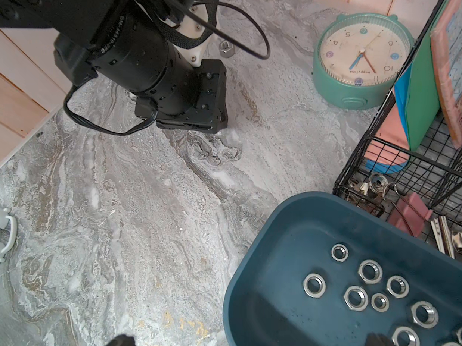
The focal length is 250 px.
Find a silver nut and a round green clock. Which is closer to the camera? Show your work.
Silver nut: at (225, 50), depth ≈ 41.9 cm
Round green clock: at (364, 45), depth ≈ 33.9 cm
Comparison: 33.9 < 41.9
Answer: round green clock
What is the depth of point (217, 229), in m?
0.32
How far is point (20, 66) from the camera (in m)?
0.41
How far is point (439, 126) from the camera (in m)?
0.32
